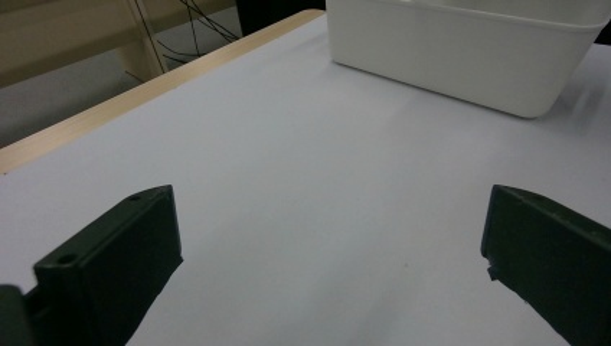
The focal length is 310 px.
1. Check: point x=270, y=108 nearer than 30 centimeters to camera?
no
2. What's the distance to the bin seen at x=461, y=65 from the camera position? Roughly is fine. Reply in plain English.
Measured from the camera, the bin seen at x=461, y=65 is 32 centimeters away.
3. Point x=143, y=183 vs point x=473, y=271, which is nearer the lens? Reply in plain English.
Out of point x=143, y=183 and point x=473, y=271, closest to the camera is point x=473, y=271.
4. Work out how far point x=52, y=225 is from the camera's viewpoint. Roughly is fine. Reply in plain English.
The distance between the lens and point x=52, y=225 is 25 centimeters.
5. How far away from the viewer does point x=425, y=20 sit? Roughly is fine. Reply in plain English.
Point x=425, y=20 lies at roughly 32 centimeters from the camera.
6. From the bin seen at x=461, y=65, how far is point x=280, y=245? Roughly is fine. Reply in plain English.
The bin seen at x=461, y=65 and point x=280, y=245 are 26 centimeters apart.
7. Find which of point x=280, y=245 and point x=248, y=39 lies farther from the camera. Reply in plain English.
Between point x=280, y=245 and point x=248, y=39, the object deeper in the scene is point x=248, y=39.
